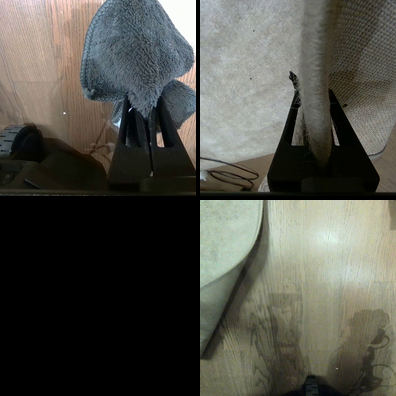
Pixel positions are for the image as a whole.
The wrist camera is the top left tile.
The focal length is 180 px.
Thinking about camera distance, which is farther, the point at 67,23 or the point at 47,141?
the point at 47,141

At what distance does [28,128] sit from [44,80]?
0.141m

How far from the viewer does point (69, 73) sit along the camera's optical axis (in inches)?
18.97

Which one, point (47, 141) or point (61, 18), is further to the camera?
point (47, 141)

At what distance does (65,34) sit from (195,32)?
0.306 meters

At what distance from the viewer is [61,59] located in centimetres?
46.9

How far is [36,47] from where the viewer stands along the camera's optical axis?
1.540ft

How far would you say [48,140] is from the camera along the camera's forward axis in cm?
59.3

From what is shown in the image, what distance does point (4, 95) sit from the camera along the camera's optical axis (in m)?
0.553

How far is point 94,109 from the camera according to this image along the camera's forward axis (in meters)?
0.514

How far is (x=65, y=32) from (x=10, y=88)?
233mm

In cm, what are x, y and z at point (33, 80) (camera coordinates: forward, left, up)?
(51.1, 17.2, 4.8)

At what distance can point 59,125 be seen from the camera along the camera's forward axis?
1.840 feet

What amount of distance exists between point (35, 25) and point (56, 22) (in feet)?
0.176

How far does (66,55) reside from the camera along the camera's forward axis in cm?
46.2

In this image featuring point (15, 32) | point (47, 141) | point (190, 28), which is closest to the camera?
point (190, 28)

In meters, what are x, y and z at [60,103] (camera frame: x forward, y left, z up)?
(0.527, 0.106, -0.016)

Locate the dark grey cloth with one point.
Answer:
(133, 54)
